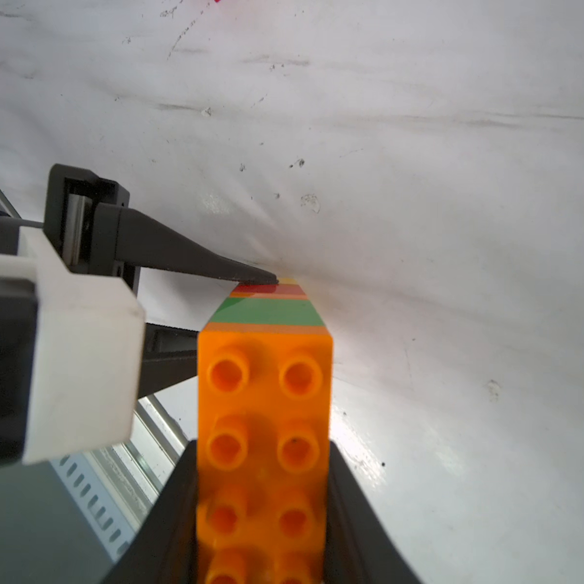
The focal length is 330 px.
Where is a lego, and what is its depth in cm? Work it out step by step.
Position in the image: (265, 341)
Edges: (199, 432), (328, 433)
Apparent span = sqrt((328 - 199)^2 + (433 - 432)^2) = 129 px
True span: about 3.1 cm
Depth = focal length * true span / apparent span = 330 * 3.1 / 129 = 7.9 cm
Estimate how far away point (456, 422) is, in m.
0.181
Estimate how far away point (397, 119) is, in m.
0.182
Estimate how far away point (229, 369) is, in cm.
7.8
